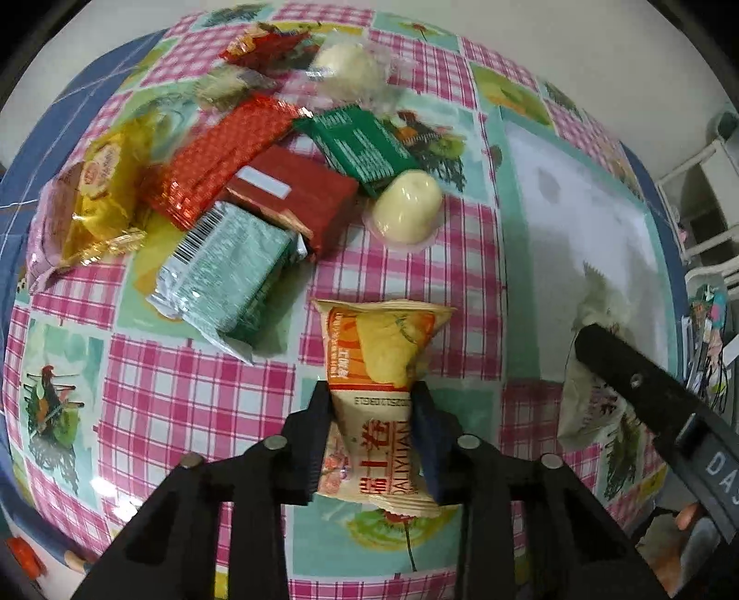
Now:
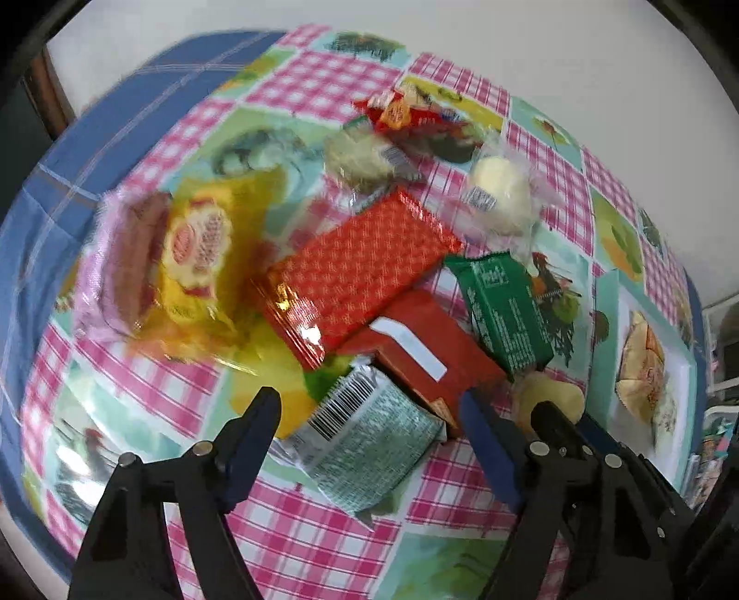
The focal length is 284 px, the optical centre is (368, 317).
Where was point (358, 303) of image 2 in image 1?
[218, 171]
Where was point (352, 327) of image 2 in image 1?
[214, 189]
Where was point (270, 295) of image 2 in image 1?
[157, 192]
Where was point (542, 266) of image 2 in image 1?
[411, 119]
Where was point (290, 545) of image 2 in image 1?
[192, 412]
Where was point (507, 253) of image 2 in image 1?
[354, 106]
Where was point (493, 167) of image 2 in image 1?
[331, 50]
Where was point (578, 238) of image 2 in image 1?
[455, 96]
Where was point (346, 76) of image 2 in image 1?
[219, 40]
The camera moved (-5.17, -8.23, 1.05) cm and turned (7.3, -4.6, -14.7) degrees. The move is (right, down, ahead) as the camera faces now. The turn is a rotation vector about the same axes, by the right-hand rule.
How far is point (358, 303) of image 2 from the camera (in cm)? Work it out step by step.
Same point in image 1: (218, 171)
Lens distortion: too large to triangulate
Estimated depth ≈ 14.8 cm
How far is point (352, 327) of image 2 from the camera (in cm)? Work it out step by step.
Same point in image 1: (214, 189)
Lens distortion: too large to triangulate
Estimated depth ≈ 14.4 cm
